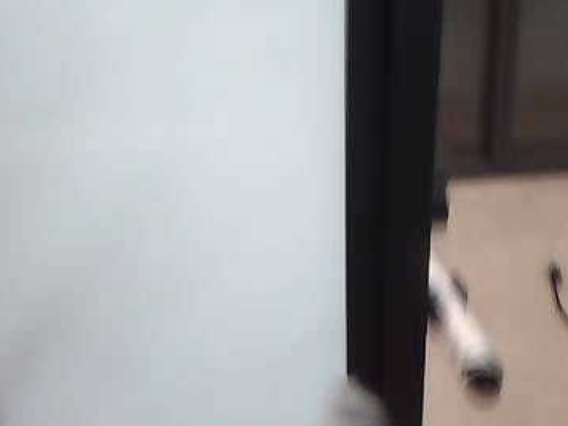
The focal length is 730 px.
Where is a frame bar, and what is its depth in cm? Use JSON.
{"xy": [388, 74], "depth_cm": 29.9}
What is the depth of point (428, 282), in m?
0.342
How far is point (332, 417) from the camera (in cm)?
38.8
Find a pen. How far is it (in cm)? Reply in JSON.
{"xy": [463, 327], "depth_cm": 33.0}
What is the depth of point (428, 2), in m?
0.284
